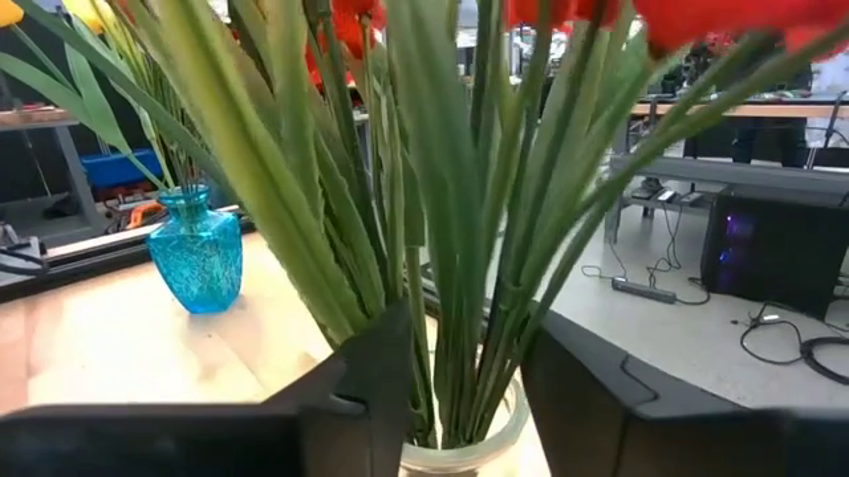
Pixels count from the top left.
- What's the end-to-end length of the vase located at (195, 243)? In inches, please. Roughly is fine.
= 5
